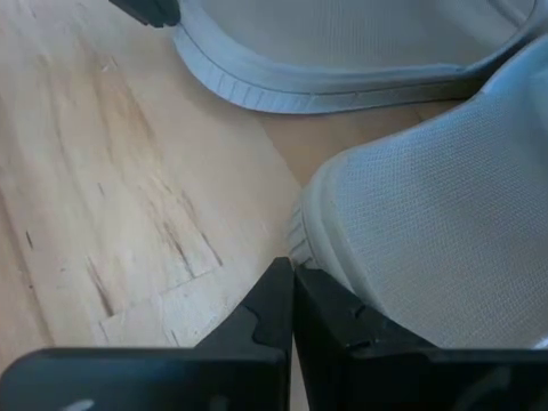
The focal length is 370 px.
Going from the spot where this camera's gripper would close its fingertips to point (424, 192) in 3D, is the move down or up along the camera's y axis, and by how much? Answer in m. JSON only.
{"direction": "up", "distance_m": 0.024}

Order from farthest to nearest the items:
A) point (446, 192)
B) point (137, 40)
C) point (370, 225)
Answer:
point (137, 40) → point (446, 192) → point (370, 225)

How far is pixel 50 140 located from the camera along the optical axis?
128 millimetres

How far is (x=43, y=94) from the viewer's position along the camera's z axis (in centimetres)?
13.6

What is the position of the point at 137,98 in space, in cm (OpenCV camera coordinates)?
(-5.6, -4.3, 14.8)

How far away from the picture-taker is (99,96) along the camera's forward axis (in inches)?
5.63

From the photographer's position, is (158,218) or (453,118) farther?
(453,118)

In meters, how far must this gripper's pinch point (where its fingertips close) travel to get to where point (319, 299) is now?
0.03

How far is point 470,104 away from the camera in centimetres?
16.7

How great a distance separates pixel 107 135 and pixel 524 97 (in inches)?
7.29

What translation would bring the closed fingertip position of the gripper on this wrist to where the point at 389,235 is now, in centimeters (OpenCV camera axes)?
(3.2, -1.0, 1.0)

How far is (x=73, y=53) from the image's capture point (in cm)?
14.9

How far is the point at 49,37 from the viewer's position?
0.15 m

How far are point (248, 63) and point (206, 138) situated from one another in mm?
35

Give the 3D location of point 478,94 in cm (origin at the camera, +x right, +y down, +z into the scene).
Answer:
(9.4, -5.1, 17.3)

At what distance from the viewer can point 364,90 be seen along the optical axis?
0.16 meters

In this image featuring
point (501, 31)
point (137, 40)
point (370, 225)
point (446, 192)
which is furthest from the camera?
point (501, 31)

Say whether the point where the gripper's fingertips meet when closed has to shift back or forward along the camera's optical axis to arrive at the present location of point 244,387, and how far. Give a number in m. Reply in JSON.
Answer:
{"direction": "back", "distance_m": 0.074}

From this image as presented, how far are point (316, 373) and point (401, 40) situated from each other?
159 mm

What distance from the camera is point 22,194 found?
0.378 ft

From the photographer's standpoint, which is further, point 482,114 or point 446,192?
point 482,114

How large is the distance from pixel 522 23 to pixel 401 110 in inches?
3.21

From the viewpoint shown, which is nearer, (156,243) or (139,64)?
(156,243)

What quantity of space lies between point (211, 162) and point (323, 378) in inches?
3.74

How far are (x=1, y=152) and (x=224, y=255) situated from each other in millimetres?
83

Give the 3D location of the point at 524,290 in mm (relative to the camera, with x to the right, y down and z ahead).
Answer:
(85, 29, 129)

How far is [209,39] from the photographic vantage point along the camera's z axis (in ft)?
0.43
